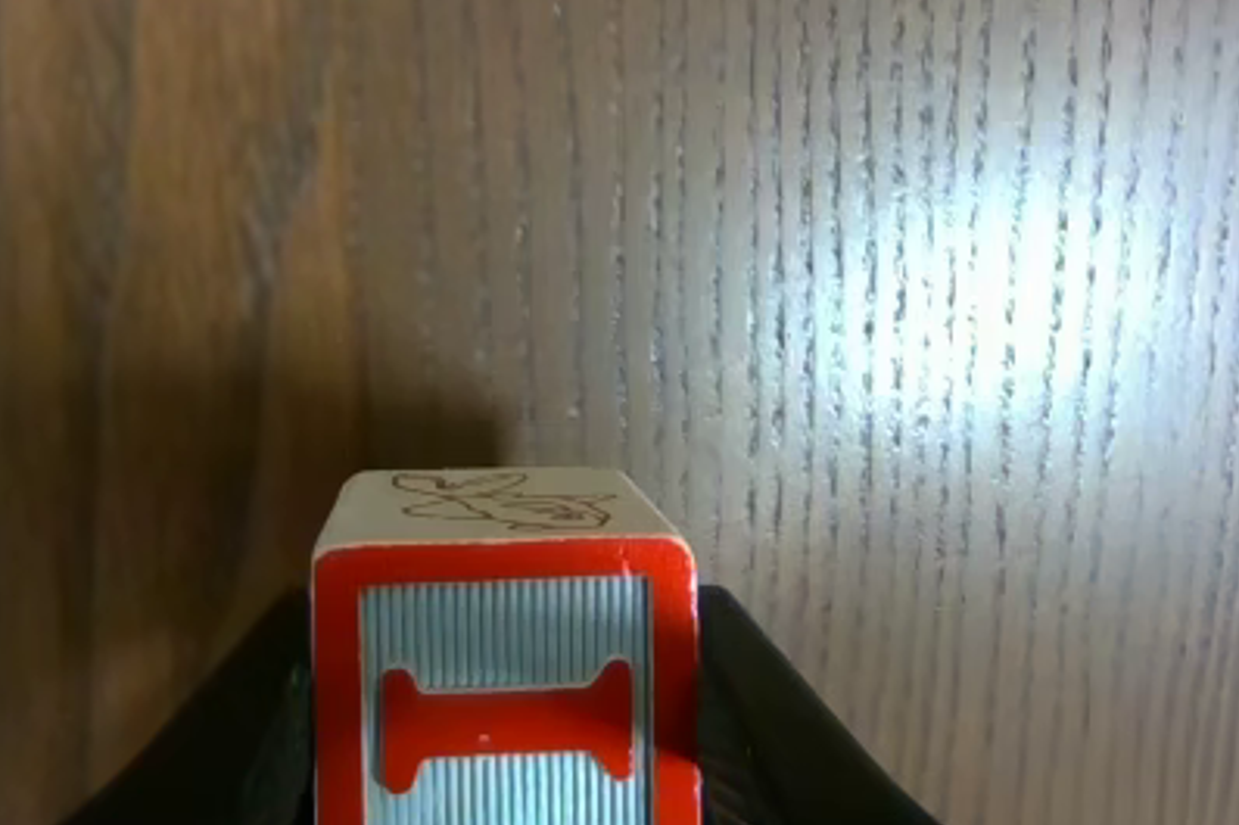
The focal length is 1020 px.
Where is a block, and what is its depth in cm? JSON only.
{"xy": [502, 577], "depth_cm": 7.6}
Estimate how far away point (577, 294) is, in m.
0.119
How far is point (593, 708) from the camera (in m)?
0.077
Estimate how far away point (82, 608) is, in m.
0.118
